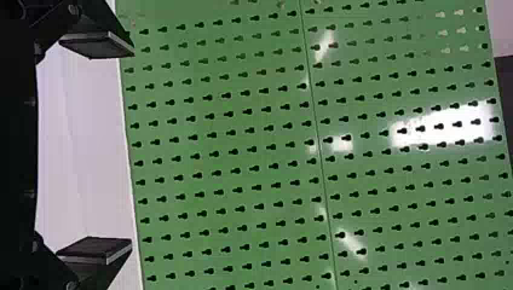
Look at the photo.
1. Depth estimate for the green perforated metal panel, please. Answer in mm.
The camera sees the green perforated metal panel at a depth of 628 mm.
